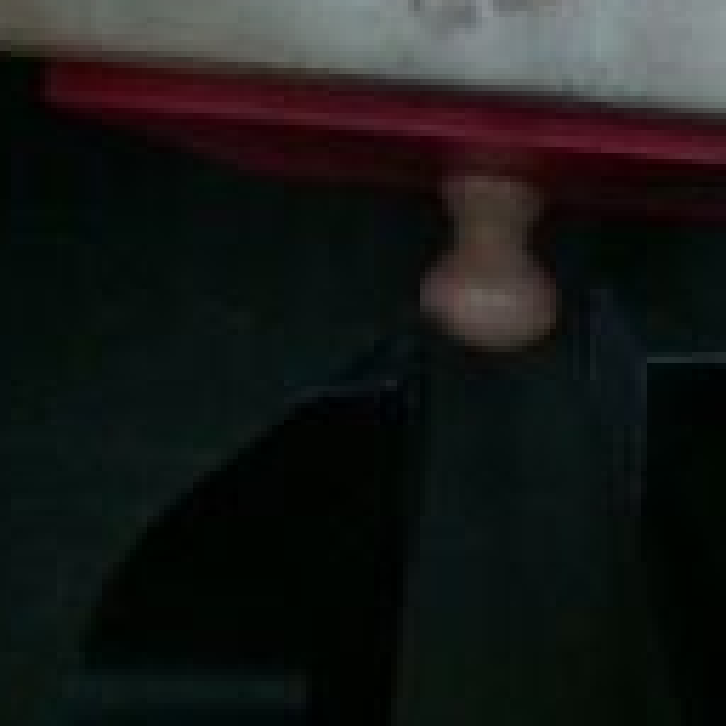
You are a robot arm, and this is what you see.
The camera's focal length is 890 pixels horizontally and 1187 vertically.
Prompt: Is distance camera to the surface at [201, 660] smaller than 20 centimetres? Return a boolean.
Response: True

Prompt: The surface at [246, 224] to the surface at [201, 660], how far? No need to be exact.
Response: 15 centimetres.

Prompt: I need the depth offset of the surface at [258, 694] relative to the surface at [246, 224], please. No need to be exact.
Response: -14 centimetres.

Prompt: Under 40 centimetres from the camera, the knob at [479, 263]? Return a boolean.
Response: True

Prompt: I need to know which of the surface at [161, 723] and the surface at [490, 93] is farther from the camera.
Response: The surface at [490, 93].

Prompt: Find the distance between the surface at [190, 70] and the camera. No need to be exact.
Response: 11 centimetres.

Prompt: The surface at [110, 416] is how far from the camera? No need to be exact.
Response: 22 centimetres.

